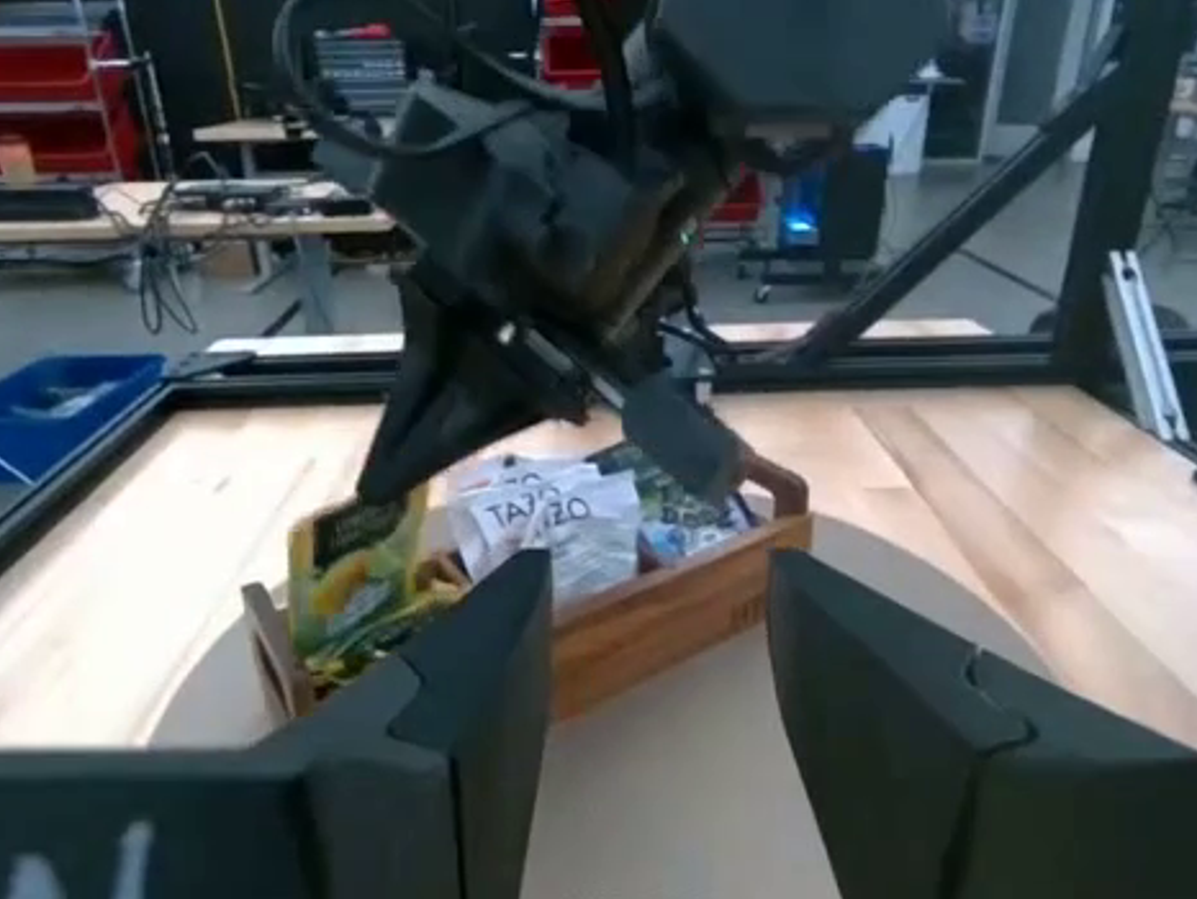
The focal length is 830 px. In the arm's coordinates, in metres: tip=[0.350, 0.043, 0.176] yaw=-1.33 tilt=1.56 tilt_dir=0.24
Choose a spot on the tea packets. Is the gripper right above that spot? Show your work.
Tea packets: pixel (527, 522)
Where the gripper would land: below the picture
Offset right in the picture ≈ -0.038 m
Offset up in the picture ≈ 0.215 m
Picture right, in the arm's axes = (cos(yaw), sin(yaw)) = (cos(-1.33), sin(-1.33)) = (0.238, -0.971)
Picture up, in the arm's axes = (-sin(yaw), cos(yaw)) = (0.971, 0.238)
Move = offset right · picture right + offset up · picture up = -0.038 · (0.238, -0.971) + 0.215 · (0.971, 0.238) = (0.200, 0.088) m
New position = tip + move = (0.350, 0.043) + (0.200, 0.088) = (0.550, 0.131) m
Length of the move = √(0.200² + 0.088²) = 0.219 m
Lined up (within 0.02 m)? 0.219 ≥ 0.02, so no
